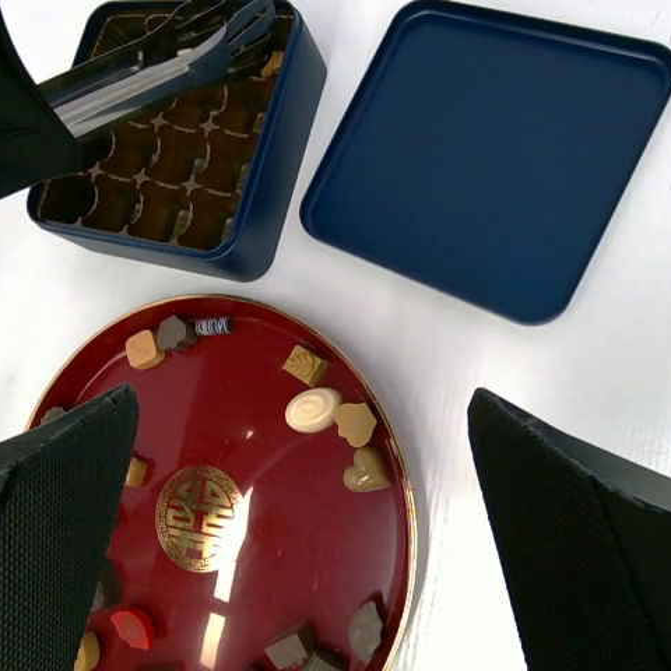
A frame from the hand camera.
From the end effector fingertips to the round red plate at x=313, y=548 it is 22 cm.
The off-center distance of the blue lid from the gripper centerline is 11 cm right.
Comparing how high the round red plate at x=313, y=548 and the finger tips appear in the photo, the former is lower.
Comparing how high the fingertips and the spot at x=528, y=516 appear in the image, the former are higher.
